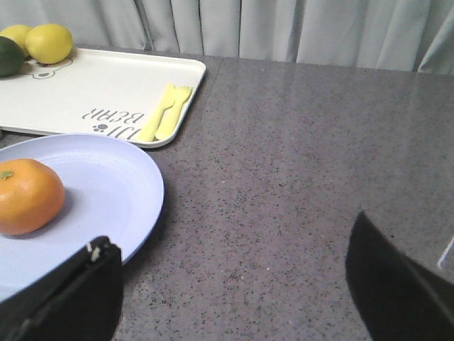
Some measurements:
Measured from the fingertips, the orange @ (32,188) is 27.3 cm away.
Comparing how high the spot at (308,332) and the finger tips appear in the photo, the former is lower.
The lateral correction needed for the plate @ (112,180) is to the left.
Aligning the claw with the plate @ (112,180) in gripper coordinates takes 13.4 cm left and 9.0 cm down.
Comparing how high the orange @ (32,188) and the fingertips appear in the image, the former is higher.
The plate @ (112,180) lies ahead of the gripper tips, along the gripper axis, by 27.0 cm.
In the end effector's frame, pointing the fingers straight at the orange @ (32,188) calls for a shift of 18.0 cm left and 6.5 cm down.
